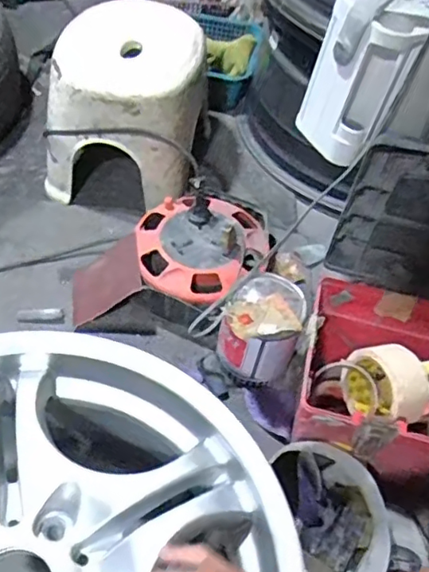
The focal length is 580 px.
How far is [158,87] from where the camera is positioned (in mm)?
835

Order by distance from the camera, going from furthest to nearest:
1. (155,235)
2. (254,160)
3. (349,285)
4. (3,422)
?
1. (254,160)
2. (155,235)
3. (349,285)
4. (3,422)

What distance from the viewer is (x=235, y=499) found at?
20.50 inches

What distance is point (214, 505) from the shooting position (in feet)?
1.69

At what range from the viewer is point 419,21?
55.4 centimetres

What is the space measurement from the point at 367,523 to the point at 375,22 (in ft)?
1.70

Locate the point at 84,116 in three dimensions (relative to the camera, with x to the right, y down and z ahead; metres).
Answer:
(-0.186, -0.243, 0.841)

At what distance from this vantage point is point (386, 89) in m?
0.58

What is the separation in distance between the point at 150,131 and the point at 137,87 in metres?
0.07

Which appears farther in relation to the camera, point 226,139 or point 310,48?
point 226,139

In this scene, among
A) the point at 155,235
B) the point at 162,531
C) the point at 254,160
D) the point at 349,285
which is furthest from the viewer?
the point at 254,160

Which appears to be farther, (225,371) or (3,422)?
(225,371)

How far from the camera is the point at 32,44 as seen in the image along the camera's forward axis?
1.21 m

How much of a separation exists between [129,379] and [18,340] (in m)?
0.12

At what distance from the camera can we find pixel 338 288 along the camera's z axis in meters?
0.73

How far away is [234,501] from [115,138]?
1.787 feet

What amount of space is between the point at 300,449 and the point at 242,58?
71.8cm

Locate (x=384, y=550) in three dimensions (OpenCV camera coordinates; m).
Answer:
(0.183, 0.286, 0.628)

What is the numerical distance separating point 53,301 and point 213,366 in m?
0.26

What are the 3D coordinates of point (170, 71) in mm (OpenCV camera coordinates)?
(-64, -311, 852)

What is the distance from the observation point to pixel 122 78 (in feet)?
2.77

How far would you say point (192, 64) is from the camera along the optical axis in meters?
0.86

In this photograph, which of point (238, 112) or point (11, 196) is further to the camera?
point (238, 112)
